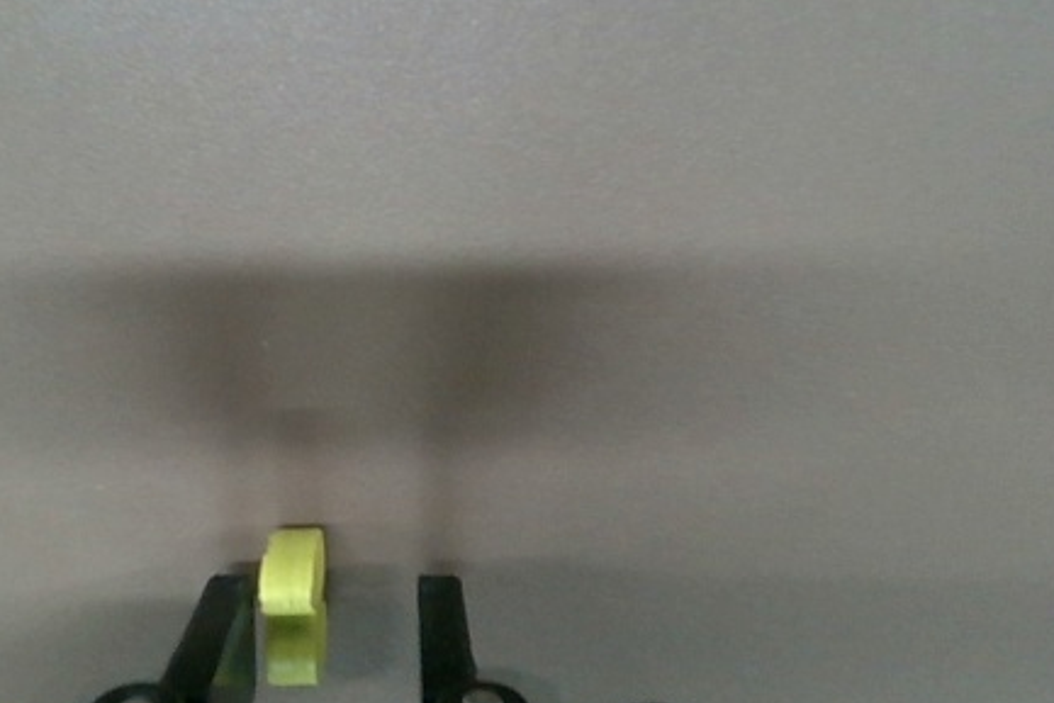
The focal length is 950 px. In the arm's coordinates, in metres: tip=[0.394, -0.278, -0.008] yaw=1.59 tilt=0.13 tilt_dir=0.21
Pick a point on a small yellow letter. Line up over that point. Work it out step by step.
Small yellow letter: pixel (295, 577)
Going straight down, the gripper lands at: (332, 632)
Gap right in the picture ≈ -0.005 m
Gap up in the picture ≈ 0.015 m
Picture right, in the arm's axes = (cos(yaw), sin(yaw)) = (cos(1.59), sin(1.59)) = (-0.019, 1.000)
Picture up, in the arm's axes = (-sin(yaw), cos(yaw)) = (-1.000, -0.019)
Move = gap right · picture right + gap up · picture up = -0.005 · (-0.019, 1.000) + 0.015 · (-1.000, -0.019) = (-0.015, -0.005) m
Target = tip + move = (0.394, -0.278) + (-0.015, -0.005) = (0.379, -0.283) m
Length of the move = √((-0.015)² + (-0.005)²) = 0.016 m
Lined up already (within 0.02 m)? 0.016 < 0.02, so yes
